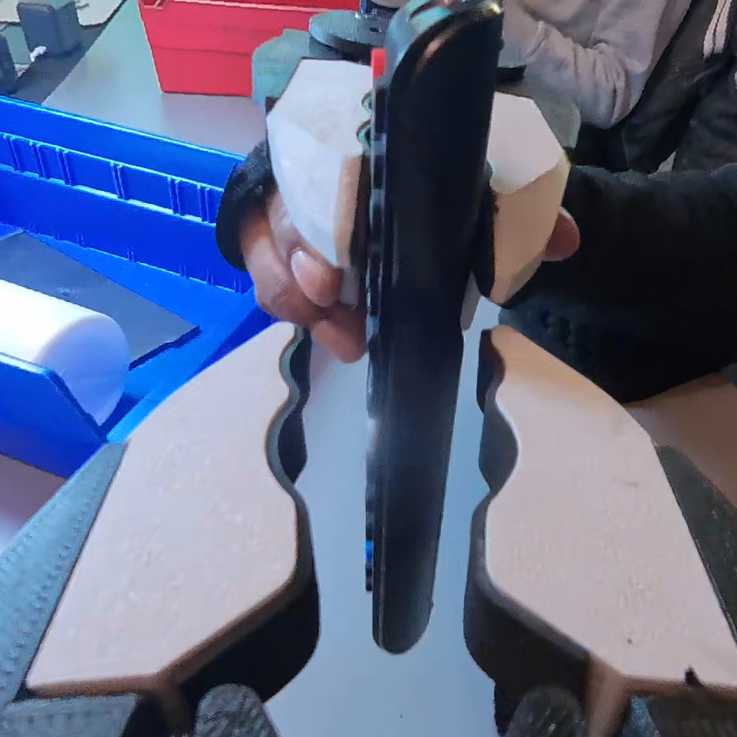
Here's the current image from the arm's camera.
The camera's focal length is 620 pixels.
Input: The spot at pixel (712, 65) is how far from the camera? Answer in a sentence.
Output: In camera coordinates, the spot at pixel (712, 65) has a depth of 921 millimetres.
Input: Which is nearer to us in this shot, the spot at pixel (498, 526) or the spot at pixel (363, 186)? Answer in a sentence.
Output: Weighing the spot at pixel (498, 526) against the spot at pixel (363, 186) for camera distance, the nearer is the spot at pixel (498, 526).
Input: How far off is the spot at pixel (182, 671) from whoever took this picture? Answer in a sentence.
Output: The depth of the spot at pixel (182, 671) is 64 millimetres.
Input: Compute the depth of the spot at pixel (170, 580) in camera coordinates. Answer in a sentence.
Output: In camera coordinates, the spot at pixel (170, 580) has a depth of 73 millimetres.
Input: the depth at the spot at pixel (18, 246)? Answer in a sentence.
Output: The distance from the camera to the spot at pixel (18, 246) is 488 millimetres.
